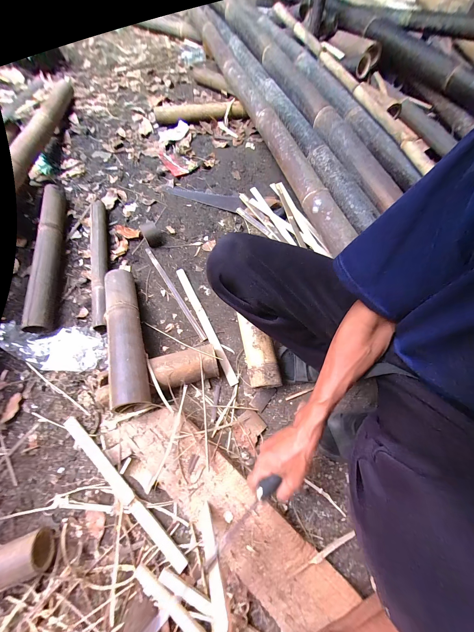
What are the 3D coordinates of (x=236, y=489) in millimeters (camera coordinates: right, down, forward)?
(-1, 350, 467)

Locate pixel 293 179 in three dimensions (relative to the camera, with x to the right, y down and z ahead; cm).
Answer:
(18.7, -44.9, 76.2)

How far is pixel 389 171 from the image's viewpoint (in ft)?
2.518

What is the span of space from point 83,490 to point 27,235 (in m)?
0.824

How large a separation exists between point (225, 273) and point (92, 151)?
1105 millimetres

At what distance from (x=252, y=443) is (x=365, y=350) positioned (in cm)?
35.4

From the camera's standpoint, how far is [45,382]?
587 mm

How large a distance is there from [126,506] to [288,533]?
0.329m

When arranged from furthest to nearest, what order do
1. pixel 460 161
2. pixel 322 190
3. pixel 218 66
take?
pixel 218 66
pixel 322 190
pixel 460 161

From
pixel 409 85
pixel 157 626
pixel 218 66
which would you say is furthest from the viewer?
pixel 218 66

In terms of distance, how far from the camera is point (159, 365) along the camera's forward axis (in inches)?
21.79

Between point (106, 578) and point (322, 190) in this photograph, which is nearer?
point (106, 578)

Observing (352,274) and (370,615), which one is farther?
(352,274)

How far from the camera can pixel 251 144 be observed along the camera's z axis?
1.073 metres

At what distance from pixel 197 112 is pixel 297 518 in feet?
4.995

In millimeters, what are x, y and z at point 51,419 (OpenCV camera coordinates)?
(-447, 250, 557)

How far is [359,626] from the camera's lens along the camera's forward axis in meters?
0.189

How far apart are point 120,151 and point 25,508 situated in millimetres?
1229

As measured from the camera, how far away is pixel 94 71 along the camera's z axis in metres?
1.338

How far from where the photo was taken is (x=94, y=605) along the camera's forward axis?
42.4 centimetres

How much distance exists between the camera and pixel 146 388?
0.499 metres

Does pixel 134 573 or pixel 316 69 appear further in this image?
pixel 316 69

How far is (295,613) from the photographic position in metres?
0.397
